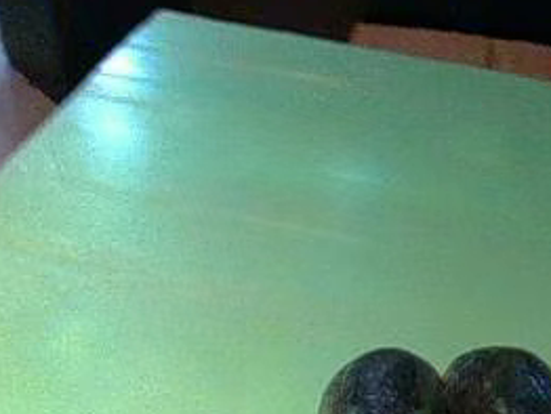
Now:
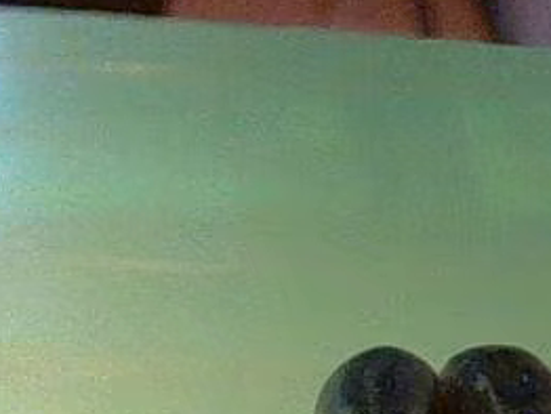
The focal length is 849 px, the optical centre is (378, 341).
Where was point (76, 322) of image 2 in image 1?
[263, 268]
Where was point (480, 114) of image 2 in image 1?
out of view
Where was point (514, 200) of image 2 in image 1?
out of view
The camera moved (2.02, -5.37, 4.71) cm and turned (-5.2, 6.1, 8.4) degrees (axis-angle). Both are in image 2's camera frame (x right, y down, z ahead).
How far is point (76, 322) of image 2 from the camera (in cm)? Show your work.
Same point in image 1: (263, 268)
Lens distortion: small
Corrected for the turn = (263, 268) rotated by (5.2, -6.1, -8.4) degrees = (152, 212)
Parallax in y = 212 − 322 = -110 px
Pixels from centre = 212 − 341 = -129 px
Depth = (focal length × move down − pixels from centre × move ahead) ÷ parallax = (849 × (-5.37) − (-129) × 4.71) ÷ (-110) = (-4559.13 − (-607.59)) ÷ (-110) = -3951.54 ÷ (-110) = 35.9 cm
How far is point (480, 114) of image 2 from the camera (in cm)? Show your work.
Same point in image 1: out of view, so can't triangulate
Estimated depth ≈ 49.9 cm
